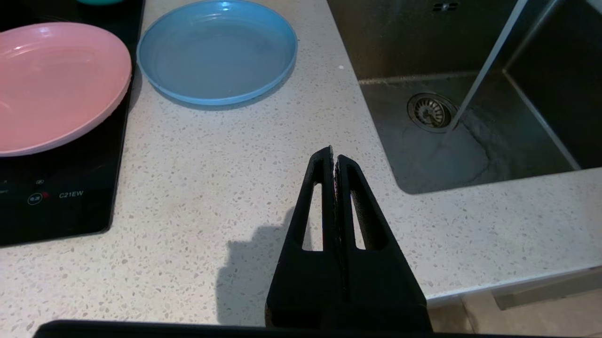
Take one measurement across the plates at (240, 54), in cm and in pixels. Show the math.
Physical span ≈ 18.7 cm
Edges: (137, 54), (297, 54)
Span in the image = 297 - 137 = 160 px
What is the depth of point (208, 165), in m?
0.311
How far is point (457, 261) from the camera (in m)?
0.277
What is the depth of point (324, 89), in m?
0.383
